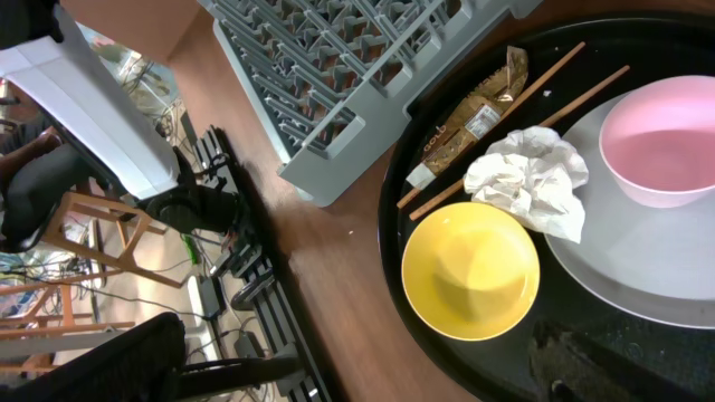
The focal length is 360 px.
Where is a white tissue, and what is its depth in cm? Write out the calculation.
Pixel: (522, 179)
Edge pixels: (517, 218), (558, 136)
Span in pixels = sqrt((558 - 517)**2 + (218 - 136)**2) = 92 px
Real span ~ 7.7 cm
Distance = focal length * real span / span in pixels = 360 * 7.7 / 92 = 30.1 cm
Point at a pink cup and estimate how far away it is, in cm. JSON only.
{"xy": [656, 141], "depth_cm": 27.0}
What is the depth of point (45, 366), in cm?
215.4
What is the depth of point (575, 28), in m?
0.338
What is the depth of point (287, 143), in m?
0.519
